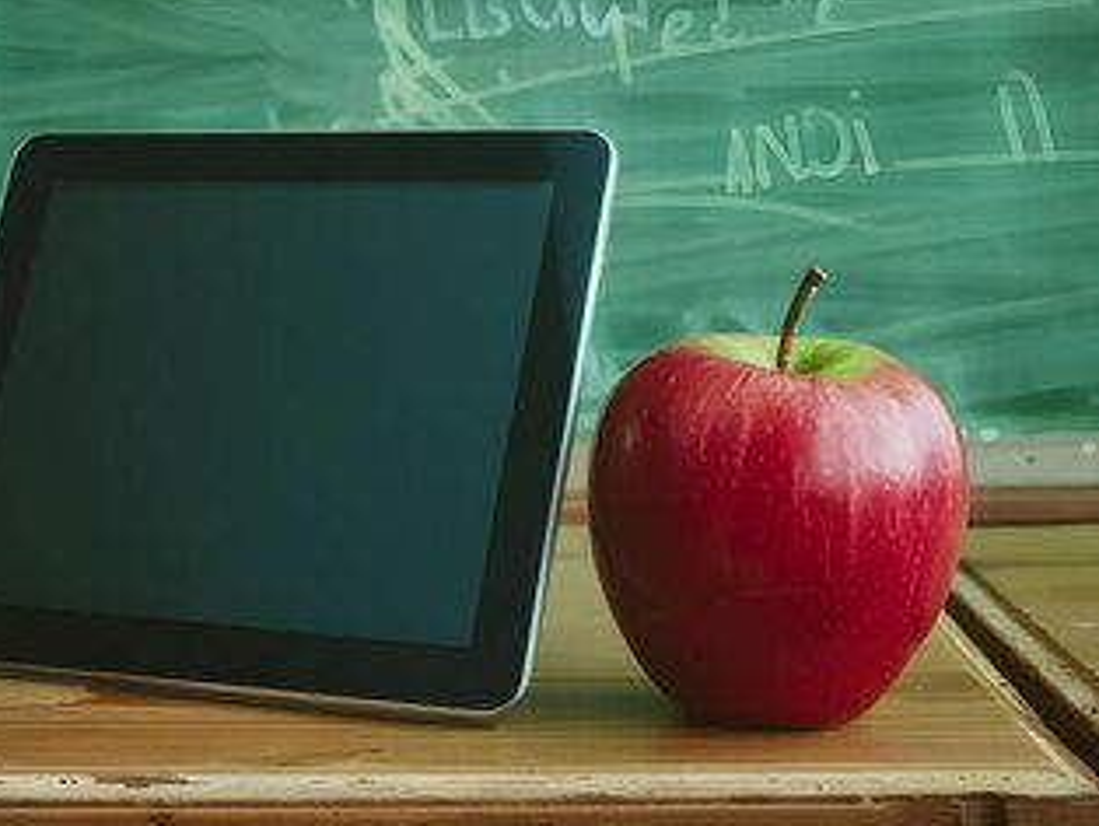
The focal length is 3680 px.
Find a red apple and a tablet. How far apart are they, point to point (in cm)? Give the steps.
Red apple: at (775, 523), depth ≈ 87.7 cm
Tablet: at (267, 414), depth ≈ 97.2 cm
Difference across the image ≈ 12.3 cm
Depth difference = 97.2 - 87.7 = 9.5 cm
Distance = √(difference across the image² + depth difference²) = √(12.3² + 9.5²) = 15.5 cm
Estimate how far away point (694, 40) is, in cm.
120.7
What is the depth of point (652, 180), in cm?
121.2
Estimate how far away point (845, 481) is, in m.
0.88
